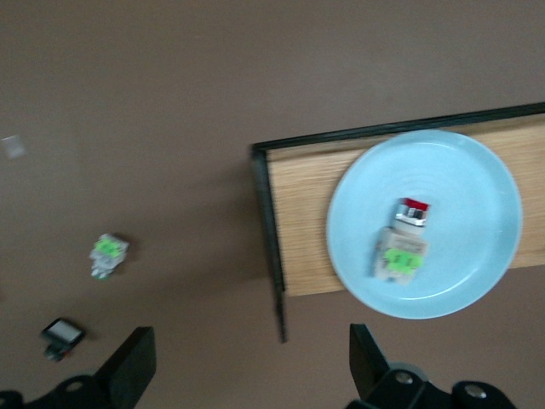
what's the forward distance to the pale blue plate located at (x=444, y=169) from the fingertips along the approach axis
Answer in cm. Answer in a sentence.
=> The remaining forward travel before the fingers are even with the pale blue plate is 16.4 cm.
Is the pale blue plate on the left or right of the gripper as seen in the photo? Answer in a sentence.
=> The side of the gripper that the pale blue plate is on is the right.
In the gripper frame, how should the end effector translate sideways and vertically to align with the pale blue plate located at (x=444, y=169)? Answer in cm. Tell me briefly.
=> Shift 17.4 cm to the right and 8.5 cm up.
